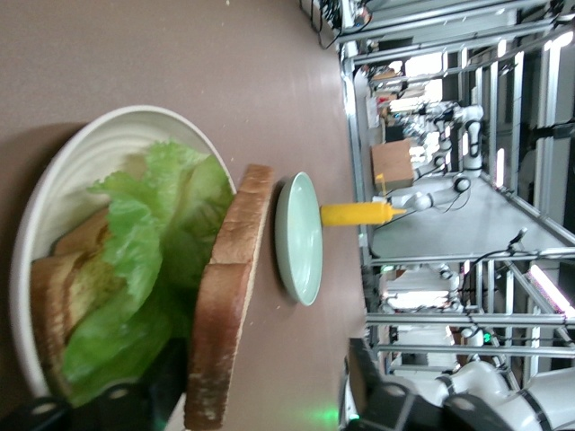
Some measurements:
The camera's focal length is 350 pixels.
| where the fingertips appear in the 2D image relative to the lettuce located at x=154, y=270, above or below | below |
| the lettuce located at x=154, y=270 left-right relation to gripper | left |
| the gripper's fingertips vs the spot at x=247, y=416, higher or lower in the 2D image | higher |
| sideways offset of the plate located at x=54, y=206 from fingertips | 9.5 cm to the left |
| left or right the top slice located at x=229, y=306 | left |
